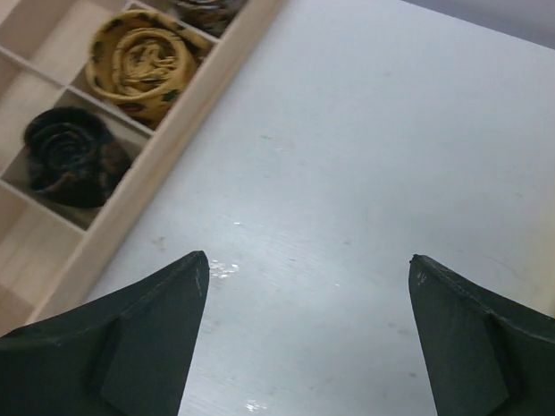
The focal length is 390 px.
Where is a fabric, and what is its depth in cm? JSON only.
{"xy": [79, 162], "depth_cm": 33.5}
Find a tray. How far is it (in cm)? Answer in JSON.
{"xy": [27, 249], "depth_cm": 38.8}
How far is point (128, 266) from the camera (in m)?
0.383
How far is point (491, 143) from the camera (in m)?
0.387
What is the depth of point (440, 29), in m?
0.416
